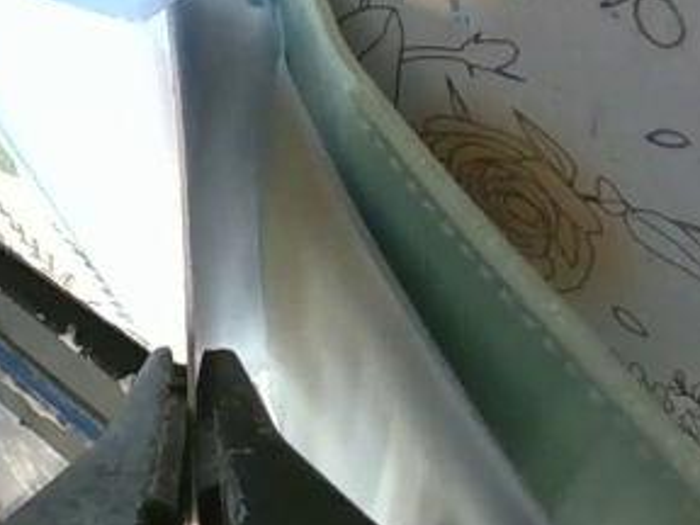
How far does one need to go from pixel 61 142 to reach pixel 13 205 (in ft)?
0.32

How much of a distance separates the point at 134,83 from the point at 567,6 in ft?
0.22

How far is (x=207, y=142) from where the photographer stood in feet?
0.46

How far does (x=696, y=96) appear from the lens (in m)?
0.10

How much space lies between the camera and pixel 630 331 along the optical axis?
13.2 cm

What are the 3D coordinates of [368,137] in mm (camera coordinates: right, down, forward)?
(2, -15, 130)

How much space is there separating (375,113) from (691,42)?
0.04 m

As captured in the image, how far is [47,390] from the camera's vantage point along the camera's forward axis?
37.4cm

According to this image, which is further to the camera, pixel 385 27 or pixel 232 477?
pixel 385 27

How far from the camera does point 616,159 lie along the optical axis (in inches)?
4.49

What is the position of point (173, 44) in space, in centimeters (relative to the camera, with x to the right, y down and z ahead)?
(-2.3, -2.9, 13.6)

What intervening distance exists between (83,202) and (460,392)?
80 mm

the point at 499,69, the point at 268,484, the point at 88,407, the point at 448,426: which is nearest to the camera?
the point at 268,484

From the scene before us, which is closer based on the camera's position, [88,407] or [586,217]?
[586,217]

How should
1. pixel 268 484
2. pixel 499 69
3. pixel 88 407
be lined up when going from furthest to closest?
pixel 88 407
pixel 499 69
pixel 268 484

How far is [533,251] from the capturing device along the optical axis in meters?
0.13

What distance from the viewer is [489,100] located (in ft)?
0.40

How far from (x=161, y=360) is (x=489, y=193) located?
0.153ft

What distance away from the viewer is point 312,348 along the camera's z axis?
0.496 feet

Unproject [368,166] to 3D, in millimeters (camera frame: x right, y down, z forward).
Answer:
(2, -12, 132)

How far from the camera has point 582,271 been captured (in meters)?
0.13

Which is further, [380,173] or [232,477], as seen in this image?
[380,173]

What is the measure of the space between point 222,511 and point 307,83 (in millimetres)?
61
